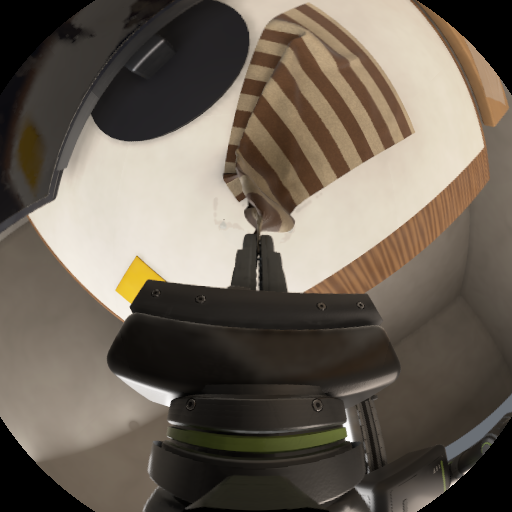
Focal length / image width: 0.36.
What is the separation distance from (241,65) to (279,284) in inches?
10.35

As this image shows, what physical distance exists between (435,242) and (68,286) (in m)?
3.024

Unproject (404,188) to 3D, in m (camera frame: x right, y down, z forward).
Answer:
(0.256, -0.116, 0.225)

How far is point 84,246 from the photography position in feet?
0.952

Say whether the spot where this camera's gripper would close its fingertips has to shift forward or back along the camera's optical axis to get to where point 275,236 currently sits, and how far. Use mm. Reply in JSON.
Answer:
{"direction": "forward", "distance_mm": 118}

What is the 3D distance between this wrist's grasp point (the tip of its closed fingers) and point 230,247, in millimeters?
136

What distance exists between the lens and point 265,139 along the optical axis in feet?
0.665

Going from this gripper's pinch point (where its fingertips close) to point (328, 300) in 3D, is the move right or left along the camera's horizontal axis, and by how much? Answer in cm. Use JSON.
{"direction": "right", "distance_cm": 3.1}

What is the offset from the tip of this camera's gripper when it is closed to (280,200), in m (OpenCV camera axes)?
(0.031, -0.063, 0.069)

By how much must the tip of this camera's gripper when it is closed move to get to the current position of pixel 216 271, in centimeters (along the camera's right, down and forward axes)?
(-7.2, 3.8, 15.5)

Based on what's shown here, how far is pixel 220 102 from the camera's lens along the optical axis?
0.576 feet

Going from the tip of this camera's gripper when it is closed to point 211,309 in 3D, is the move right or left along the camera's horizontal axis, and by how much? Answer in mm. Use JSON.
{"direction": "left", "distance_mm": 19}

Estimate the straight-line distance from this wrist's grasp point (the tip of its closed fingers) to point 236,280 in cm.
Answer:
6.8

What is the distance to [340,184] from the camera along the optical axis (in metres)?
0.234

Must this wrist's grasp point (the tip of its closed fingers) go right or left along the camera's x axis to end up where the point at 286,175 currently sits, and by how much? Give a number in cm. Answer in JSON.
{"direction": "right", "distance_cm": 3.9}

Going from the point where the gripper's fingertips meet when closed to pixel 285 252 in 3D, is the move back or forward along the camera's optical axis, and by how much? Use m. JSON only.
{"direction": "forward", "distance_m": 0.133}

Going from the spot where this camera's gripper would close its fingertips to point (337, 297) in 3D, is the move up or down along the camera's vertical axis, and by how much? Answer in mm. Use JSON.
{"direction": "down", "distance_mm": 30}

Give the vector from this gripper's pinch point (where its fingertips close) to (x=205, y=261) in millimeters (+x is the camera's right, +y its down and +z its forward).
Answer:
(-89, 20, 144)

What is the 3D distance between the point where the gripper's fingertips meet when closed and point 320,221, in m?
0.148

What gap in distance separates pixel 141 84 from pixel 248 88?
0.159 m
